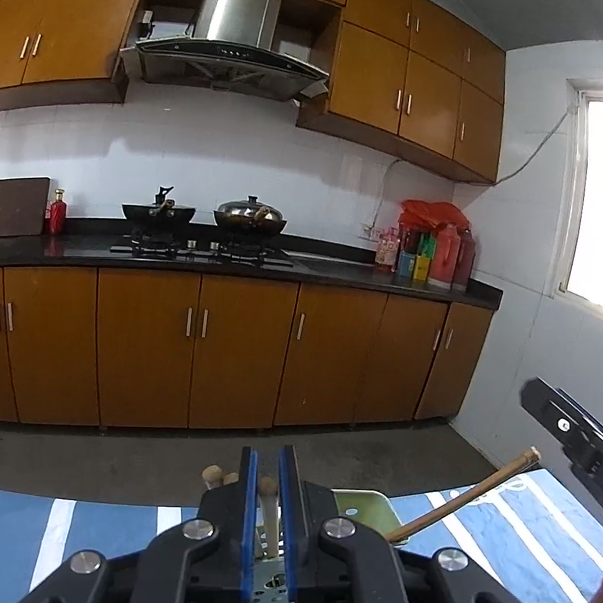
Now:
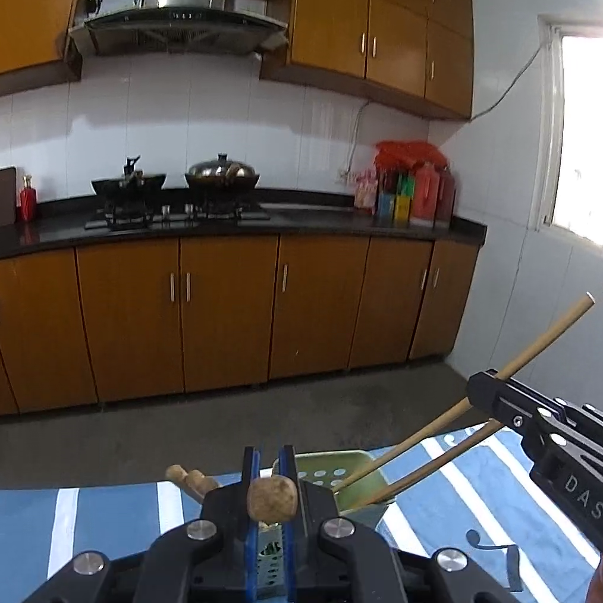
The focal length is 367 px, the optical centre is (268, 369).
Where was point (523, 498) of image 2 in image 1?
[525, 556]
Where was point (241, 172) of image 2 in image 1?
[269, 216]
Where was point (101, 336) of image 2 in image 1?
[112, 360]
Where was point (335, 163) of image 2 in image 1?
[360, 217]
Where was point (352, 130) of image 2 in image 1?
[379, 186]
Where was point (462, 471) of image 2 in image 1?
[465, 526]
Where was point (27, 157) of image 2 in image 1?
[62, 170]
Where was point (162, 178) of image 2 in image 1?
[191, 211]
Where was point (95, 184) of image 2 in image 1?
[126, 208]
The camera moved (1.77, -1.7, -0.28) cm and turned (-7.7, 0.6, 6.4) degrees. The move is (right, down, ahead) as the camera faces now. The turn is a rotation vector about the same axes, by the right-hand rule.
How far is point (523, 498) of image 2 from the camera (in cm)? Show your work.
In image 1: (525, 556)
Lens distortion: too large to triangulate
Depth by eye ≈ 43.1 cm
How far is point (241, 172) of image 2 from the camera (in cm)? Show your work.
In image 1: (269, 216)
Lens distortion: too large to triangulate
Depth by eye ≈ 133.3 cm
